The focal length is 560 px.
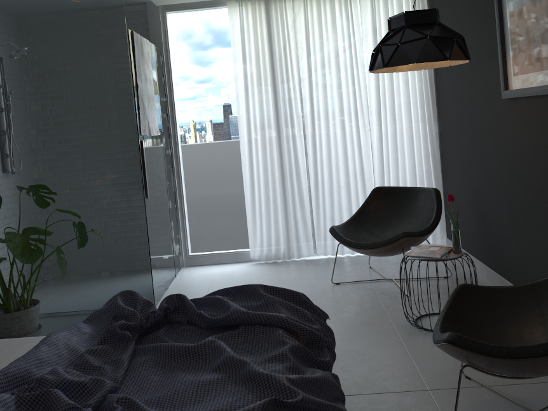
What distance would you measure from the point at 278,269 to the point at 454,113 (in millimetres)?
2034

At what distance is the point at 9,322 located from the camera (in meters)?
3.55

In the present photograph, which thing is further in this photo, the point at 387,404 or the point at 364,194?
the point at 364,194

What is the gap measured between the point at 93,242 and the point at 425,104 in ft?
10.4

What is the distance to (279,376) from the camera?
169 cm

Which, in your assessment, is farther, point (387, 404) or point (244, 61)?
point (244, 61)

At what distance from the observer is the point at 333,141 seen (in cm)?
525

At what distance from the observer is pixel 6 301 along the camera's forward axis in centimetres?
359

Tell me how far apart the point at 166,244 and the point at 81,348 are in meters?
2.74

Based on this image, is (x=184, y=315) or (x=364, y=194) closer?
(x=184, y=315)

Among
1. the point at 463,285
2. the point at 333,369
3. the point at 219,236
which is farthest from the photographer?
the point at 219,236

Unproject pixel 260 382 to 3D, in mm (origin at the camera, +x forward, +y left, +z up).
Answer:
(1710, 41, -515)

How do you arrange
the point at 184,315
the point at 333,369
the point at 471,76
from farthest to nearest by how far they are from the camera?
the point at 471,76, the point at 333,369, the point at 184,315

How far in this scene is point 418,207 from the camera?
4.59 m

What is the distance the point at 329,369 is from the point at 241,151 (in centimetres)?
344

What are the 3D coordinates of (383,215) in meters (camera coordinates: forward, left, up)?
(4.74, -0.91, -0.08)

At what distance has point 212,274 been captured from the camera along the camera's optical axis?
514 centimetres

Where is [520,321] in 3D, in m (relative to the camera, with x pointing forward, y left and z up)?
(2.62, -1.10, -0.51)

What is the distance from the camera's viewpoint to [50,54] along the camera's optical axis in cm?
404

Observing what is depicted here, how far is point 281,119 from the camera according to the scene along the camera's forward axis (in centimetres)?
525

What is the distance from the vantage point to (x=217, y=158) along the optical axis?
5395mm

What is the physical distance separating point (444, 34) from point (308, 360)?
2042mm

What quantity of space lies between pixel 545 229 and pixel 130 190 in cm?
278
